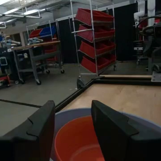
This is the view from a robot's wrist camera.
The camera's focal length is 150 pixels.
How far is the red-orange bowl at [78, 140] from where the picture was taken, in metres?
The camera depth at the red-orange bowl at [78, 140] is 0.21 m.

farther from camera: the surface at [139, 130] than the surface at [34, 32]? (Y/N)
N

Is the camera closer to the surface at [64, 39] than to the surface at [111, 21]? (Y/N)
N

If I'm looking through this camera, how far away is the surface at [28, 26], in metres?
The image puts the surface at [28, 26] at a depth of 5.61 m.

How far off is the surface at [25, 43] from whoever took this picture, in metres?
The distance from the camera to the surface at [25, 43] is 5.58 m.

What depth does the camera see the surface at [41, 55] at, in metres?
The camera is separated from the surface at [41, 55] by 3.67 m.

